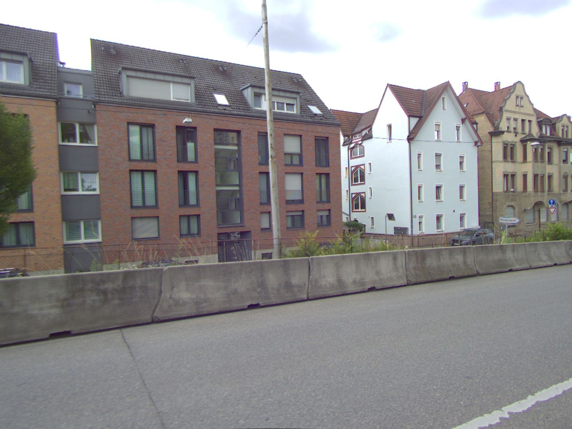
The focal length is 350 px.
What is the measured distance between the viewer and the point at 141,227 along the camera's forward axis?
2149 centimetres

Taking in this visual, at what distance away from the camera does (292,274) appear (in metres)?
7.08

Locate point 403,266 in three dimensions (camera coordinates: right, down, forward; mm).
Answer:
(2929, 1262, 8901)

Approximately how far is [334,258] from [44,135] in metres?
18.6

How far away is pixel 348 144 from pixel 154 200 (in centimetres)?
2411

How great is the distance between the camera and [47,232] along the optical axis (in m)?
18.8

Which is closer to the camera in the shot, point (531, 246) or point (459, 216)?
point (531, 246)

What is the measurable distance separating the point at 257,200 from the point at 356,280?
58.7 ft

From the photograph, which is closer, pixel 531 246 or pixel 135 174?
pixel 531 246

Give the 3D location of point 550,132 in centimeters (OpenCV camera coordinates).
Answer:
(3273, -969, 4477)

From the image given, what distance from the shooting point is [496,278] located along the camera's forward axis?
29.9 ft

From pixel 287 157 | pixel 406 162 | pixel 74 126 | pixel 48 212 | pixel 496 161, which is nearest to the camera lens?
pixel 48 212

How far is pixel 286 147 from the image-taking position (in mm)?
26553

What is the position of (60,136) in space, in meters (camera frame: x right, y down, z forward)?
(-14.64, -4.90, 22.36)

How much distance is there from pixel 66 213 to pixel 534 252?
74.0 feet

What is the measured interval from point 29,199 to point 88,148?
4105 millimetres

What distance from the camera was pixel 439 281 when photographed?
28.2 feet

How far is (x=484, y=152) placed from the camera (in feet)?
132

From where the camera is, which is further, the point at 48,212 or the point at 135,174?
the point at 135,174

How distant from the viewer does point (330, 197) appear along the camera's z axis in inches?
1115

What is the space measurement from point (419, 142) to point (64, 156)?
94.4ft

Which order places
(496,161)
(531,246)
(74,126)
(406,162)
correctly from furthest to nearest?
(496,161) → (406,162) → (74,126) → (531,246)

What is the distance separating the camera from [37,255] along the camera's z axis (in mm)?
18598
